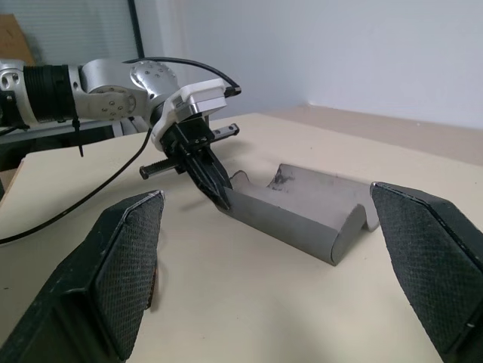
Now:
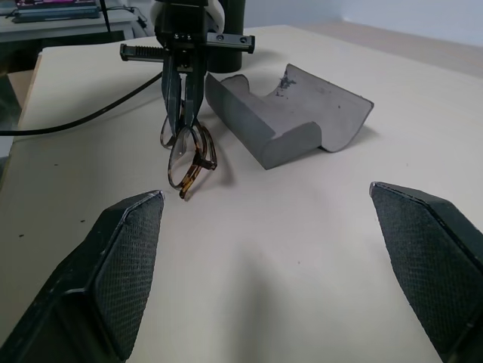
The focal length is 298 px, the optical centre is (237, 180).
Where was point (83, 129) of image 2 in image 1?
[46, 243]
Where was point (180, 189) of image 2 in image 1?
hidden
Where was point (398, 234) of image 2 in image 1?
on the gripper
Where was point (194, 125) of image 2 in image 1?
hidden
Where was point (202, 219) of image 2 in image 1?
[151, 347]
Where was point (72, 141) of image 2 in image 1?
[32, 258]
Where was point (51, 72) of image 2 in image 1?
[30, 179]
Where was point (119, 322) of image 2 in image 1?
on the gripper
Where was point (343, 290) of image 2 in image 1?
out of view
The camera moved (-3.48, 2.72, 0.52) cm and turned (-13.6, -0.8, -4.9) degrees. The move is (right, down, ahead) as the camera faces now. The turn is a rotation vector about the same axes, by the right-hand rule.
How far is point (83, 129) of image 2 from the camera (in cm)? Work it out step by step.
In image 1: (46, 243)
Lens distortion: small
Without the rotation = (46, 243) rotated by (13.6, 0.8, 4.9) degrees = (53, 155)
Parallax in x = 53 − 83 = -30 px
Pixels from centre = 53 − 237 = -184 px
Depth = (focal length × move right − pixels from centre × move ahead) / parallax = (298 × (-3.48) − (-184) × 0.52) / (-30) = (-1037.04 − (-95.68)) / (-30) = -941.36 / (-30) = 31.4 cm
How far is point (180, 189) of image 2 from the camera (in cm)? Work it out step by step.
In image 1: hidden, so can't triangulate
Estimated depth ≈ 22.3 cm
